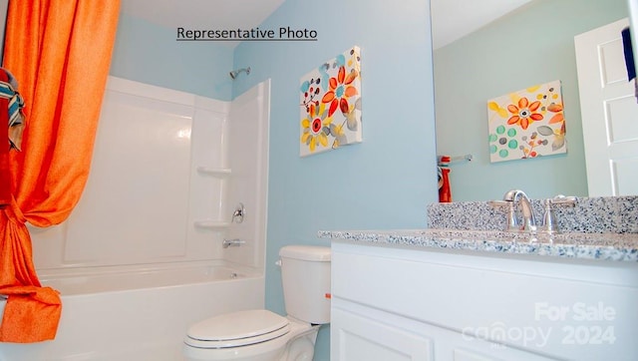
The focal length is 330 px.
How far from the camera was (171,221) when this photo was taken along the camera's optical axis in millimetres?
2588

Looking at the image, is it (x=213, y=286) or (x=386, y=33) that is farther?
(x=213, y=286)

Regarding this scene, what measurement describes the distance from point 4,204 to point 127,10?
1.73 meters

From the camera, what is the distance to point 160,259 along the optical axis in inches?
98.4

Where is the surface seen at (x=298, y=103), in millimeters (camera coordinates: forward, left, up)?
(2100, 132, 498)

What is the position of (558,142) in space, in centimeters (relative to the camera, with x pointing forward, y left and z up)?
(103, -76, 12)

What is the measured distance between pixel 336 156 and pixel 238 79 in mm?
1616

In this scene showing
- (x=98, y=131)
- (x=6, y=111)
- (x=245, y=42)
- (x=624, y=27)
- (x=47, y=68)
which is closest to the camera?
(x=624, y=27)

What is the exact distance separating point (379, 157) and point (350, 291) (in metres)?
0.72

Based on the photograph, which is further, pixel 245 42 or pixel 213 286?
pixel 245 42

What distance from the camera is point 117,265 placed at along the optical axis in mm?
2322

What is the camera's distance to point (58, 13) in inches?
71.1

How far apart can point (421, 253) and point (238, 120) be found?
229 cm

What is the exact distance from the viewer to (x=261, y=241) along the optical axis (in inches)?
91.0

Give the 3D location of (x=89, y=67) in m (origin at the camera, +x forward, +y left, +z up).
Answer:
(1.83, 1.29, 0.64)

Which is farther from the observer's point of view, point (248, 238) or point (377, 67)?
point (248, 238)

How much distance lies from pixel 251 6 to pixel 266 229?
1.66 m

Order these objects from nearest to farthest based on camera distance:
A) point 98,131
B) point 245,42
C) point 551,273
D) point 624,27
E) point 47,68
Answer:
point 551,273 < point 624,27 < point 47,68 < point 98,131 < point 245,42

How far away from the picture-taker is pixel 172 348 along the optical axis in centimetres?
188

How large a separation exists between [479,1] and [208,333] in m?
1.68

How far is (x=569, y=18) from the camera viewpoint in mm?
1035

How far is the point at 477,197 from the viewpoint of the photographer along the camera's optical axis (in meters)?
1.19

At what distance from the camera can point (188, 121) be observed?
9.05ft
